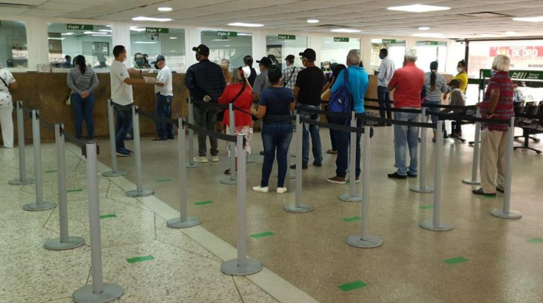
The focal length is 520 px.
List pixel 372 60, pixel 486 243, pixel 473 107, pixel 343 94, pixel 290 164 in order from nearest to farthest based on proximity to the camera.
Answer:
pixel 486 243
pixel 343 94
pixel 290 164
pixel 473 107
pixel 372 60

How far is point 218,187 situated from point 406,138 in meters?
2.79

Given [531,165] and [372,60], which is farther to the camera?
[372,60]

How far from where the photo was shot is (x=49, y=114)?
35.3 feet

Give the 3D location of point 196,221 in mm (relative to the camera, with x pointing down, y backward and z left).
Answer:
(709, -5309, 762)

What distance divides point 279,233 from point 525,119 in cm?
778

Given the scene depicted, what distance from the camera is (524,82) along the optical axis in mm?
13781

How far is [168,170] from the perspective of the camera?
26.0ft

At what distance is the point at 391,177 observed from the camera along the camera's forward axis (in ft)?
24.7

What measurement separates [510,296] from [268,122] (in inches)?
131

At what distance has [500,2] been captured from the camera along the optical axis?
952 centimetres

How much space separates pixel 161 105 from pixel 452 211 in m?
6.66

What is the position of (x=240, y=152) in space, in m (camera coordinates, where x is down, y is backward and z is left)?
(0.01, -3.98, 0.24)

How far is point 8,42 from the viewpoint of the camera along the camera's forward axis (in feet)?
40.9

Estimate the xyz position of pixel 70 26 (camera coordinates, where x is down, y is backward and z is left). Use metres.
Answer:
(-3.16, -13.01, 5.03)

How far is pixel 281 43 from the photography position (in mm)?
17666

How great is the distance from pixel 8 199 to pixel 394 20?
413 inches

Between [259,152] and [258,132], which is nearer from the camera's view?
[259,152]

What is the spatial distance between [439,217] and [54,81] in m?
8.46

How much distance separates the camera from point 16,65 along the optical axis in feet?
41.3

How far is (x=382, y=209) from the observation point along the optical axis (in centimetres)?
593

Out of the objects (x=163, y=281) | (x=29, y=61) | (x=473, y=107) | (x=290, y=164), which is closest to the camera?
(x=163, y=281)
